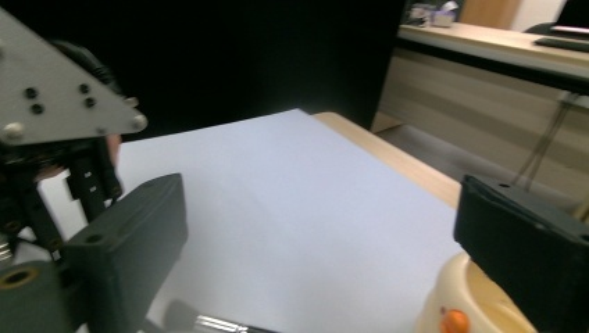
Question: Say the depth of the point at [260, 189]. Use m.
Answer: Seen from the camera, the point at [260, 189] lies at a depth of 0.436 m.

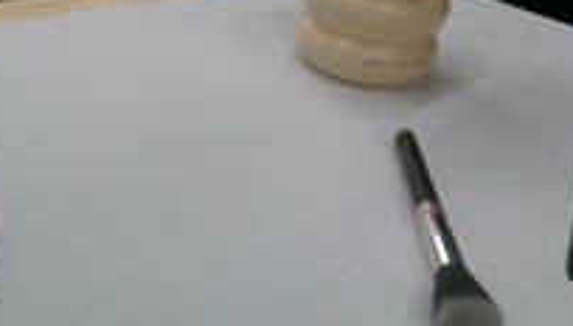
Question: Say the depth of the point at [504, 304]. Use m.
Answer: Seen from the camera, the point at [504, 304] lies at a depth of 0.262 m.

